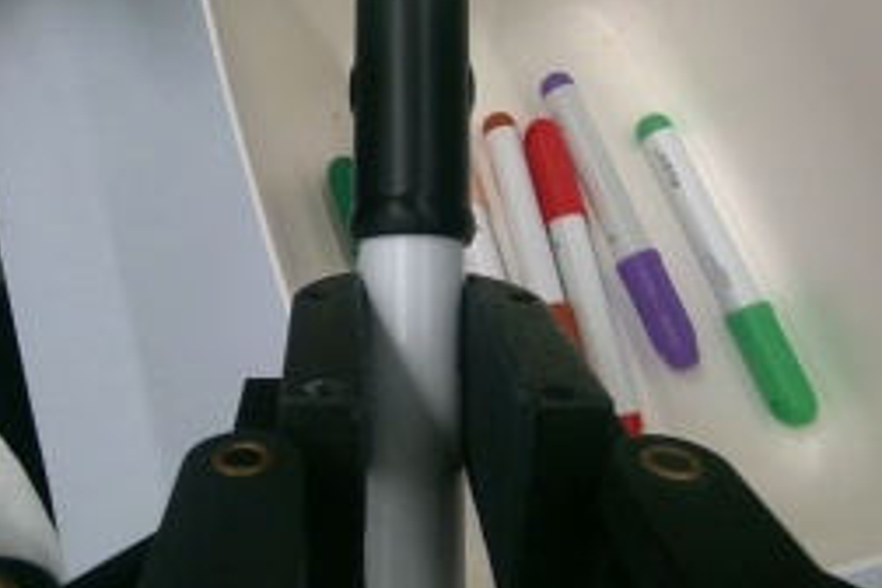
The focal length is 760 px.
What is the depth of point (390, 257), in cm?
10.3
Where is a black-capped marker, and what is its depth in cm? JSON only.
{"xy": [411, 176], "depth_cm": 10.5}
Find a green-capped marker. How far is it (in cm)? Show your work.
Location: (722, 271)
Edge pixels: (647, 116), (802, 426)
Size in pixels = √((802 - 647)² + (426 - 116)²) = 347 px
True size ≈ 13.4 cm
Distance from the camera = focal length · true size / size in pixels = 760 · 13.4 / 347 = 29.3 cm
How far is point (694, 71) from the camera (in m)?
0.31
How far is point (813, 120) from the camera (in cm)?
26.2
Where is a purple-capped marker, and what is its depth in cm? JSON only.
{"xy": [624, 229], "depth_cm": 29.9}
